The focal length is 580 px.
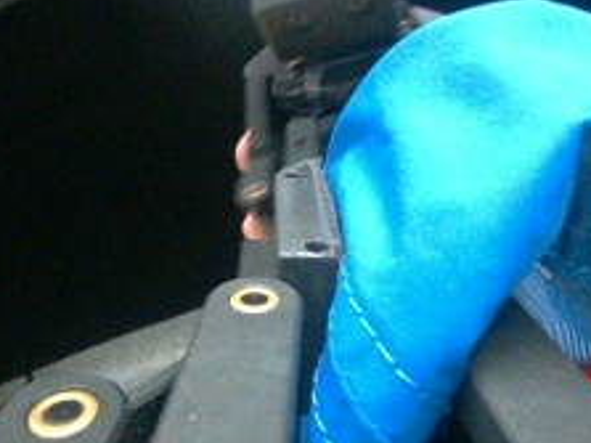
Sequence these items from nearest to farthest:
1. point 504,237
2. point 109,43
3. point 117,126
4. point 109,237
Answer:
1. point 504,237
2. point 109,43
3. point 117,126
4. point 109,237

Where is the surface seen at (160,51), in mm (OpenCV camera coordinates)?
(-270, -338, 1122)

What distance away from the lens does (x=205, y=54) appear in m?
1.141

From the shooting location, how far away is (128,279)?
1414 mm

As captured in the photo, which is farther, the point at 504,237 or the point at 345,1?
the point at 345,1

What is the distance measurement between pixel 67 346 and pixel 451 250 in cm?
158.4

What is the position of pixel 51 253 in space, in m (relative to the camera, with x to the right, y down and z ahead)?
(-0.572, 0.074, 1.334)

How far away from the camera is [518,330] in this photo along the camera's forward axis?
0.074 m

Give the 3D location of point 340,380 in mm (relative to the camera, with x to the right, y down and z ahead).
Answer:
(5, 19, 71)

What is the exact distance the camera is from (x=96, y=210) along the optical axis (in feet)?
4.255

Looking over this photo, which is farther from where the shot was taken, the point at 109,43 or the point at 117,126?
the point at 117,126

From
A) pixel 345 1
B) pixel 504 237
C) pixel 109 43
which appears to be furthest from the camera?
pixel 109 43

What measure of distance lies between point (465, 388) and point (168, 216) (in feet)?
4.304

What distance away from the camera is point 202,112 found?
1212 millimetres

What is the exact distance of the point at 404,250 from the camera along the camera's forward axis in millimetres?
67

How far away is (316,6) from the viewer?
179mm

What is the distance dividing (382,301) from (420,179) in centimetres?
1.5

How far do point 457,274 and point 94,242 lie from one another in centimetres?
136.8

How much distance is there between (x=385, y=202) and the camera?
0.072 m

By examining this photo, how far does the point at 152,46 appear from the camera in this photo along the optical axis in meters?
1.112

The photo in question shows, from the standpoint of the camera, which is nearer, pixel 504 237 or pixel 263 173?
pixel 504 237

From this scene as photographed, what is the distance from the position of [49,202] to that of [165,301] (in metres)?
0.389
